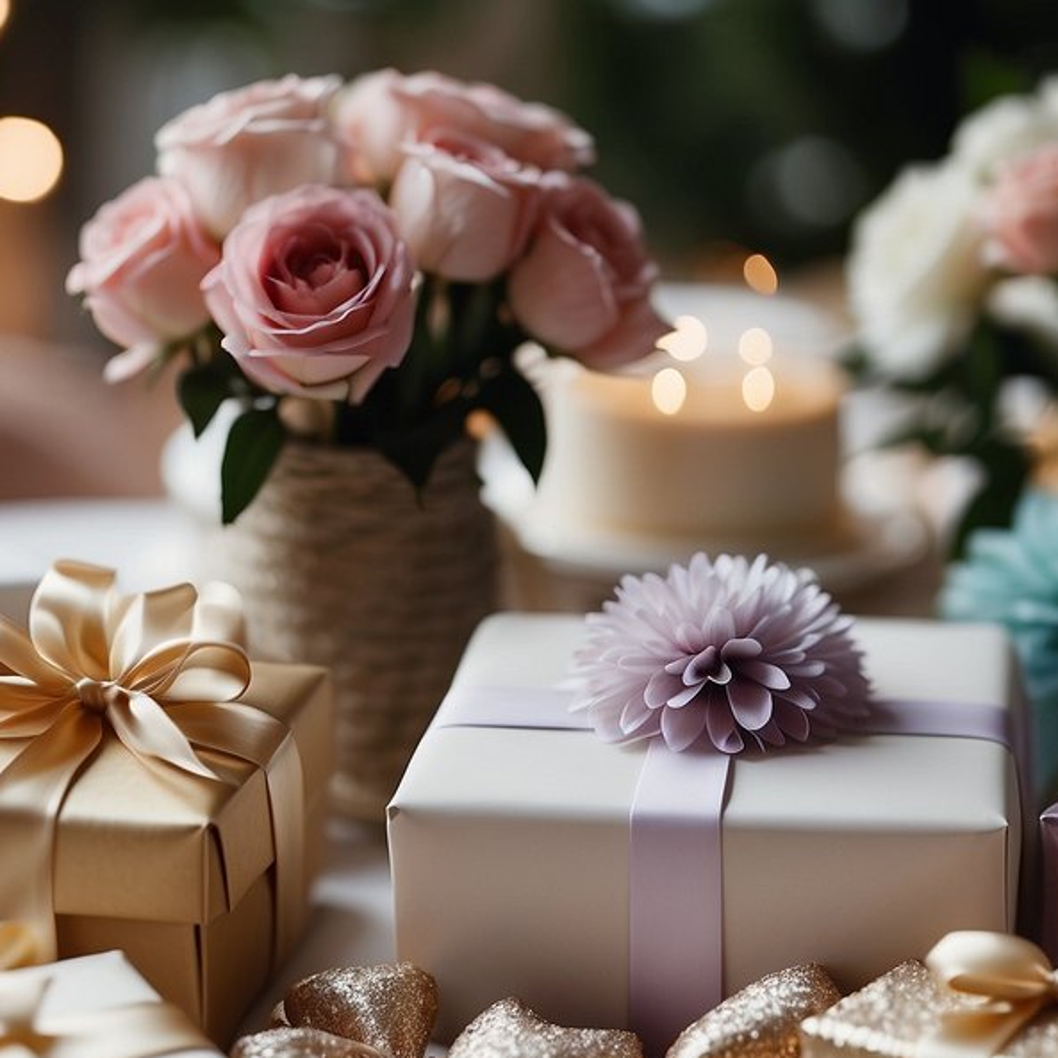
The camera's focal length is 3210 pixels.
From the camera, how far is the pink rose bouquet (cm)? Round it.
In camera coordinates, the pink rose bouquet has a depth of 95 cm.
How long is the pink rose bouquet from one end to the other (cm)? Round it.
In the real world, the longest dimension of the pink rose bouquet is about 18 cm.
